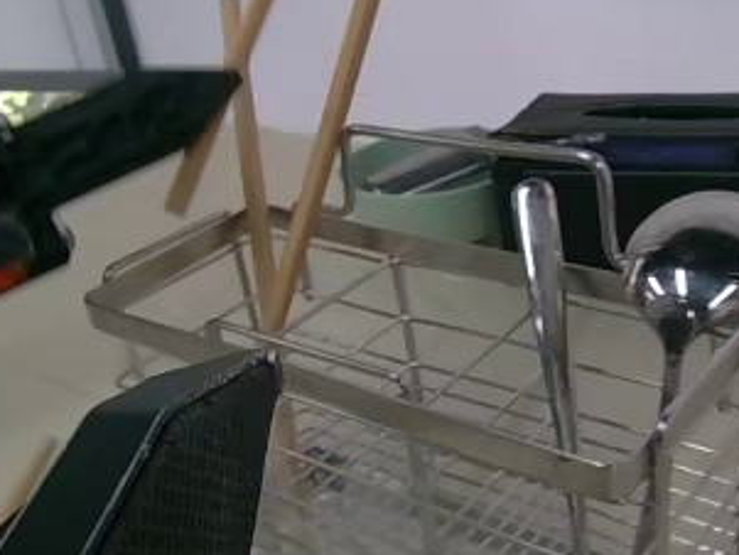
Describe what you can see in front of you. A metal wire basket sits on a pale surface, with long wooden sticks and shiny metal utensils in or around it. Behind it are a light green container and a black box, against a pale wall. Dark gripper parts show at the left and bottom of the view.
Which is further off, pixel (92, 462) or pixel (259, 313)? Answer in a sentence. That's pixel (259, 313).
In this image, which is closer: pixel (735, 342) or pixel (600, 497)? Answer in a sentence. It's pixel (600, 497).
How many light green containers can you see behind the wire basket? Just one
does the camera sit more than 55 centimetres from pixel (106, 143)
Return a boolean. False
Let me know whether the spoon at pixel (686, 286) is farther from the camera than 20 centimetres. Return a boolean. True
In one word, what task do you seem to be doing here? Tidying
